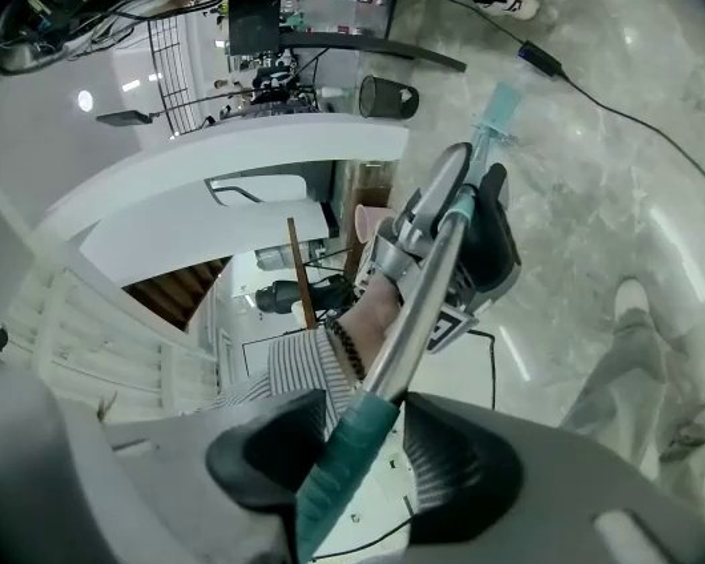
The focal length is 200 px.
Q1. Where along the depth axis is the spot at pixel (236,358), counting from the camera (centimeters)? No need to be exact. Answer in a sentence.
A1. From the lens, the spot at pixel (236,358) is about 385 centimeters away.

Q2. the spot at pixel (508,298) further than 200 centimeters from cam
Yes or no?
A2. no

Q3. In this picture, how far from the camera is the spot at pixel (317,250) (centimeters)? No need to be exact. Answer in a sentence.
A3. The estimated depth of the spot at pixel (317,250) from the camera is 276 centimeters.

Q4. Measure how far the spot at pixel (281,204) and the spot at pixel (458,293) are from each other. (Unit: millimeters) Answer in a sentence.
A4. The real-world distance between the spot at pixel (281,204) and the spot at pixel (458,293) is approximately 2006 millimeters.

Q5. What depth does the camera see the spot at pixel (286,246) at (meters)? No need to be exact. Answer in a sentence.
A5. From the lens, the spot at pixel (286,246) is about 3.07 meters away.

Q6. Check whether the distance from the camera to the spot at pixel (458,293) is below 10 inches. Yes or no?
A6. yes

